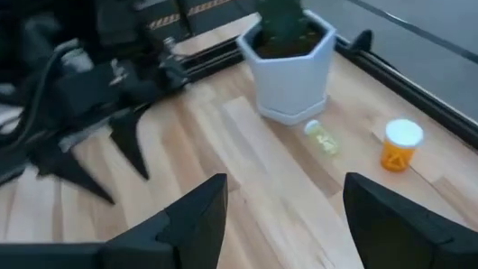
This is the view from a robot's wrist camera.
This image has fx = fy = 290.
From the camera's spot, on which side of the orange bottle at (400, 145) should I tell someone to look for the vial, right or left? left
Shifting the vial which way, right or left in the camera view, would widen the horizontal gap between it and the orange bottle at (400, 145)? left
